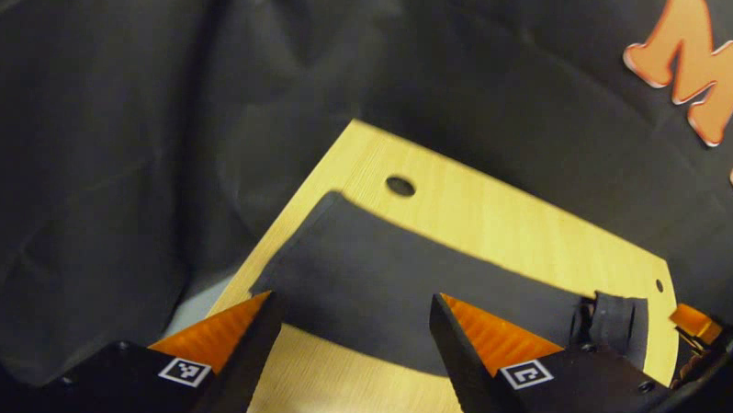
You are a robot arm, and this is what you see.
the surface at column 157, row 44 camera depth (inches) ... 12.3
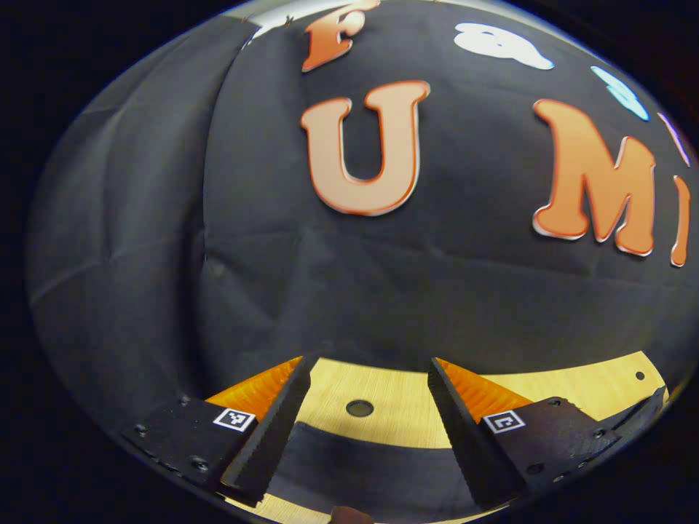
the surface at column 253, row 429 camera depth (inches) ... 2.6
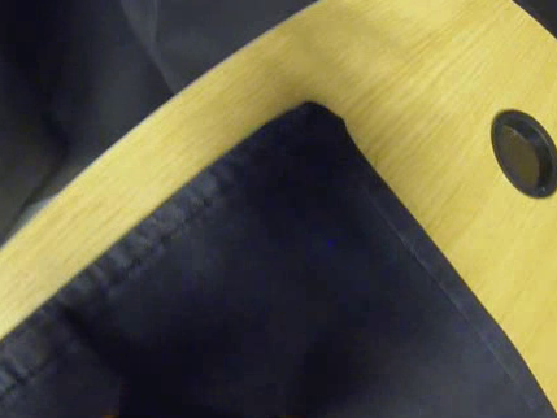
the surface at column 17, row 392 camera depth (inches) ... 4.7
